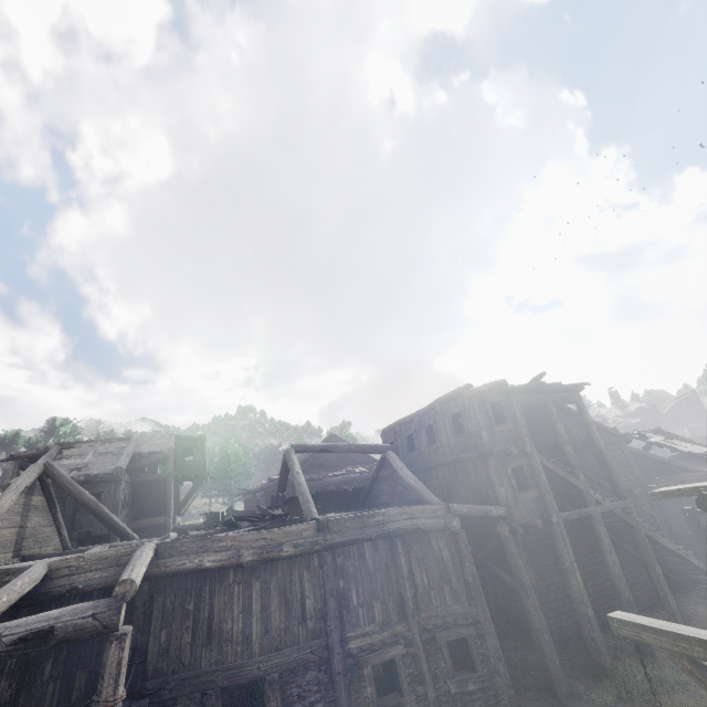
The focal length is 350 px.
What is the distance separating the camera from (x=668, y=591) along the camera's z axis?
14547 millimetres

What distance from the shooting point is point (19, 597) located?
288 inches

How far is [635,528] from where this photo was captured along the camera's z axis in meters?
15.6

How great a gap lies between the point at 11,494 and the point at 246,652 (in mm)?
8959

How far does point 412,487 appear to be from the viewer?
14.2 metres

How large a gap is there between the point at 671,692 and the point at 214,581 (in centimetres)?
1385

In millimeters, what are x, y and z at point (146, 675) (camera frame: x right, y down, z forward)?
(-4843, 7529, 8266)

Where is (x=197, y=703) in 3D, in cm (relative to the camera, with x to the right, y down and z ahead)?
(-368, 822, 831)

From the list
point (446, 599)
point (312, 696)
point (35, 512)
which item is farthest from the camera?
point (35, 512)

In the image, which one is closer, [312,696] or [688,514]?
[312,696]

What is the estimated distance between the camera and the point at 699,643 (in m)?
3.29

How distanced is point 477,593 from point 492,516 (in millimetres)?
2535

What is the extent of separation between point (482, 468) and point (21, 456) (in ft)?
94.7

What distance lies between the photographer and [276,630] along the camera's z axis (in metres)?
9.42

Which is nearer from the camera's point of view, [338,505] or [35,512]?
[35,512]

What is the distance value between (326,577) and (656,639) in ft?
27.8

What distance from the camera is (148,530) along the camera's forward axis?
24.1m

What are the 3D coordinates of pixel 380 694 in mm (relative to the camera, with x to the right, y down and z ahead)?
(927, 11674, 12109)

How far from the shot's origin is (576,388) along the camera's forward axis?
58.3 feet

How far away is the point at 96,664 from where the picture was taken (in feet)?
26.4

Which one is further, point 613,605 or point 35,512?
point 613,605

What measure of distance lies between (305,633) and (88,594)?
5.48 meters

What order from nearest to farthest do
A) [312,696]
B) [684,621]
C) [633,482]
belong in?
[312,696] < [684,621] < [633,482]
